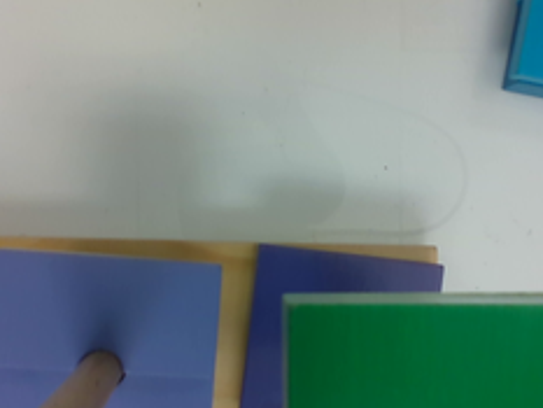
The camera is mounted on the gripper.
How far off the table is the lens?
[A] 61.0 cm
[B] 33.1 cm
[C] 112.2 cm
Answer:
B
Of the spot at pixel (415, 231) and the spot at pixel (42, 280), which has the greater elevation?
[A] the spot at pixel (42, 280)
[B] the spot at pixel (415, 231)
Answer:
A
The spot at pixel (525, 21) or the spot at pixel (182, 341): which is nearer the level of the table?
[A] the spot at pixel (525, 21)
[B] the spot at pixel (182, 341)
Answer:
A
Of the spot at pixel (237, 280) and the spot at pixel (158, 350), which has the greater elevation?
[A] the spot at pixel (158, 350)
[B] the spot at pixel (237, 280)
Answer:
A
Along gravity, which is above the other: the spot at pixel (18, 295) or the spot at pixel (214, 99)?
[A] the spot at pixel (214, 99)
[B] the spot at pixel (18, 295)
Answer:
B
